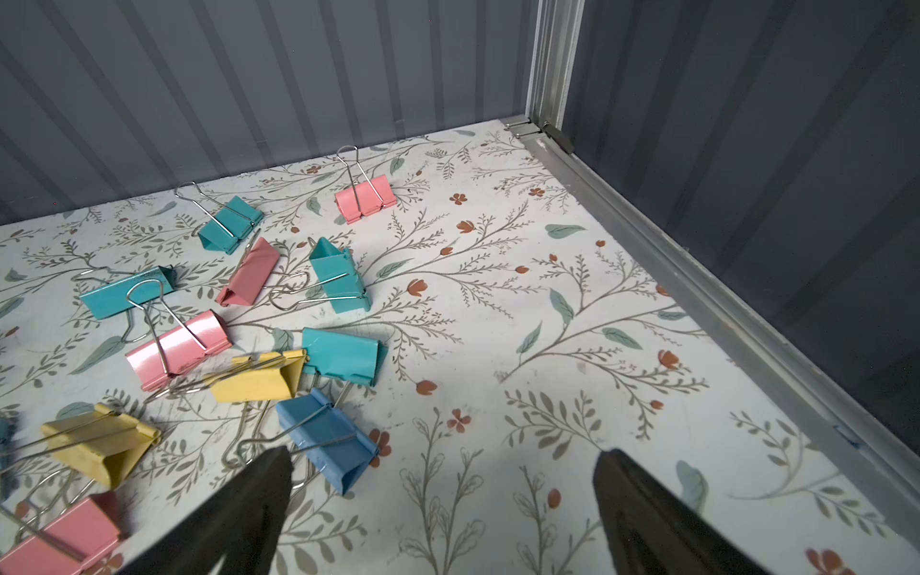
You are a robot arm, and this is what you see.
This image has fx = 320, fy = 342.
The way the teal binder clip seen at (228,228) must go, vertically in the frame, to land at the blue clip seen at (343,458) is down.
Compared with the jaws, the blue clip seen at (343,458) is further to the left in the image.
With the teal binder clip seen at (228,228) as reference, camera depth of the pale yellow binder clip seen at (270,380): closer.
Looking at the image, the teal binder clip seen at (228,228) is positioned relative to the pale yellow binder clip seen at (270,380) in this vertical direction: up.
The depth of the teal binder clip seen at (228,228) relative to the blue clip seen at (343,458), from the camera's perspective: farther.
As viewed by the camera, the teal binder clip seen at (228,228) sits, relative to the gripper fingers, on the left.
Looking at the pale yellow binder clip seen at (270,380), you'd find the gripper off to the right in this shot.
